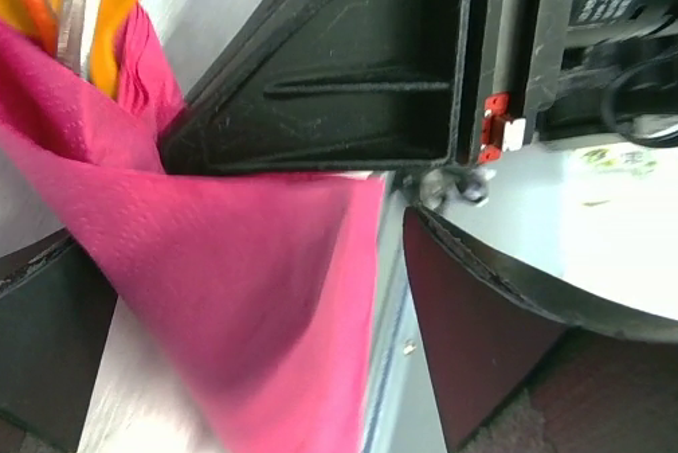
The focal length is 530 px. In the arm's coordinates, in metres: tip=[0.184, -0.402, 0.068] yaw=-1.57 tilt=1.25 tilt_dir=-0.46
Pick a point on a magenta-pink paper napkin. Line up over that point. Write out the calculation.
Magenta-pink paper napkin: pixel (245, 272)
Spot straight below the gripper: (268, 214)
Gap right in the picture ≈ -0.007 m
Gap up in the picture ≈ -0.016 m
Picture right, in the arm's axes = (cos(yaw), sin(yaw)) = (cos(-1.57), sin(-1.57)) = (0.001, -1.000)
Picture up, in the arm's axes = (-sin(yaw), cos(yaw)) = (1.000, 0.001)
Move = gap right · picture right + gap up · picture up = -0.007 · (0.001, -1.000) + (-0.016) · (1.000, 0.001) = (-0.016, 0.007) m
Goal = tip + move = (0.184, -0.402) + (-0.016, 0.007) = (0.168, -0.395) m
Length of the move = √((-0.016)² + 0.007²) = 0.017 m
Lined up already (within 0.02 m)? 0.017 < 0.02, so yes
